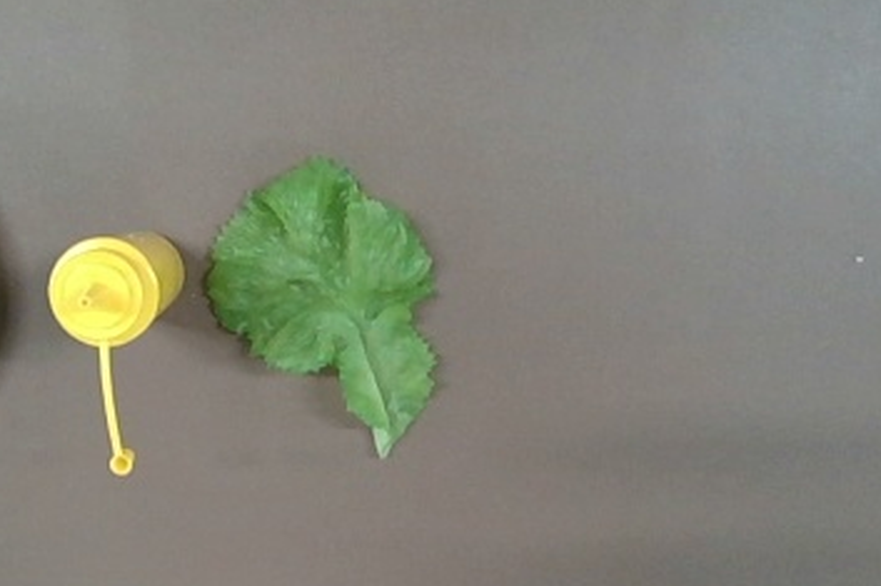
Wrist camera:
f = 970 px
Prompt: After swapping the leaf with the yellow squeeze bottle at x=111, y=285, is the leaf on the left or right side of the yellow squeeze bottle at x=111, y=285, as seen by the camera?
Response: left

Prompt: If the photo were rotated 180 degrees, which side of the leaf would the yellow squeeze bottle at x=111, y=285 be on, right or left?
Response: right

